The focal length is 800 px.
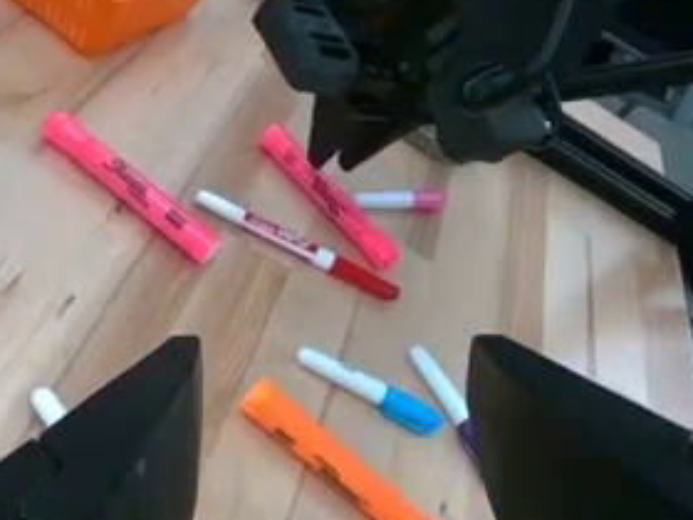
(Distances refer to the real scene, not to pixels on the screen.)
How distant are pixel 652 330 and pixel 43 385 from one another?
469mm

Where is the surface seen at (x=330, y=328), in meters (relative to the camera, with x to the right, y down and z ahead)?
(-0.010, 0.038, 0.459)

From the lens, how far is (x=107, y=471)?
6.7cm

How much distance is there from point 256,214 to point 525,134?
0.560 feet

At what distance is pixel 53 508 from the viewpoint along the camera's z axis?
60 millimetres

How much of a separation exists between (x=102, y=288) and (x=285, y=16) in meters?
0.162

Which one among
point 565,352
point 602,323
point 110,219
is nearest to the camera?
point 110,219

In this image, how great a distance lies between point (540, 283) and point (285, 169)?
210mm

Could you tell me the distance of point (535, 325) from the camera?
563 mm

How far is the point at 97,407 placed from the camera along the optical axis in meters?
0.080

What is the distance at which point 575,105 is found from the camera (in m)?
0.819

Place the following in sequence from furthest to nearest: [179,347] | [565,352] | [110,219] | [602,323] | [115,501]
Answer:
1. [602,323]
2. [565,352]
3. [110,219]
4. [179,347]
5. [115,501]

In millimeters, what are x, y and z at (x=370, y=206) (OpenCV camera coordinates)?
(15, -36, 547)

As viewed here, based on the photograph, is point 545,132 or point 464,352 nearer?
point 545,132

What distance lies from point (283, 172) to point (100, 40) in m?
0.144

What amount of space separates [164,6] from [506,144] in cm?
26.5

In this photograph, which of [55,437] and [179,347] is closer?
[55,437]

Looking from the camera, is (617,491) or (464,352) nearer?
(617,491)

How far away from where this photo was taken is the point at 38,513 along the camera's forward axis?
60mm

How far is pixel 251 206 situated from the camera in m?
0.492

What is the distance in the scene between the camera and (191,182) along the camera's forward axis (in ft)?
1.564

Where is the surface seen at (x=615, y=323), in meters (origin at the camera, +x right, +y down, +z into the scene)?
(0.198, 0.046, 0.618)

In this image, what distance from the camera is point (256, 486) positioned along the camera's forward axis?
0.368 m
